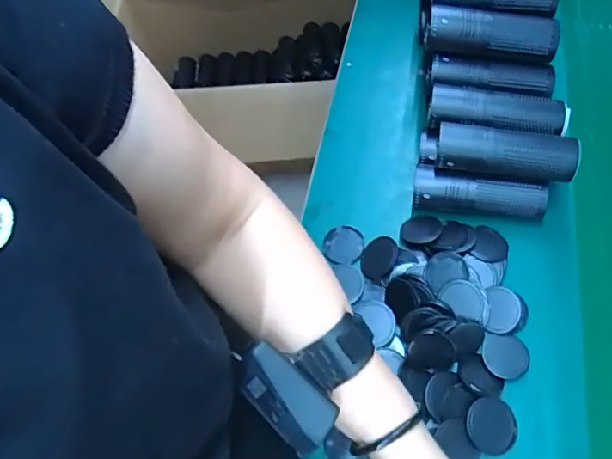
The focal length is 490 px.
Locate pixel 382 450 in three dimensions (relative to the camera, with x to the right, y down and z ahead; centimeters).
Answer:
(5.5, 15.2, 34.2)

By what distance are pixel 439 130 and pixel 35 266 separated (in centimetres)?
47.0

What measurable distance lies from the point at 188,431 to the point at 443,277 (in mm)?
352

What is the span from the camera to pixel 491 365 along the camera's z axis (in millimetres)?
510

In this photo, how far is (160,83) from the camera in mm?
283

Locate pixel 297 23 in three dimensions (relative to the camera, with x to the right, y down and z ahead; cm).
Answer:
(-1.4, -62.7, 150.6)

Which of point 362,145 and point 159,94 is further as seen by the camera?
point 362,145

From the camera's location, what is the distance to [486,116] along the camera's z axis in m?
0.562

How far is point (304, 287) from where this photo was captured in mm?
345

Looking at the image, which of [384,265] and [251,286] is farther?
[384,265]

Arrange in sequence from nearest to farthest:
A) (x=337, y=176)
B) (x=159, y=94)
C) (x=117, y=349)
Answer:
(x=117, y=349) → (x=159, y=94) → (x=337, y=176)

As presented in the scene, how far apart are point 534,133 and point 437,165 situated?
0.389 feet

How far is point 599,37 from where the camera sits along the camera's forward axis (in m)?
0.726

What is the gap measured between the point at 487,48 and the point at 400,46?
199mm

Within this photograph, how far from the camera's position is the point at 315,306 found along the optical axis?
0.345m

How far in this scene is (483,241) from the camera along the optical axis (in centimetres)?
56.9

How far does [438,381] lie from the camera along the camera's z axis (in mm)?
503

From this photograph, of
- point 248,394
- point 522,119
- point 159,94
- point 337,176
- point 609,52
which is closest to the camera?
point 159,94

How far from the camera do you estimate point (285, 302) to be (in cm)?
34.5

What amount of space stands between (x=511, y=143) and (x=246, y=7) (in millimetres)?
1181

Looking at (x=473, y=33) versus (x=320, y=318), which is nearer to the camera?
(x=320, y=318)

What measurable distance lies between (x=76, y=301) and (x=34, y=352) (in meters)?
0.018

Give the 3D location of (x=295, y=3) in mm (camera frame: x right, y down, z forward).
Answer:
(-21, -656, 1435)
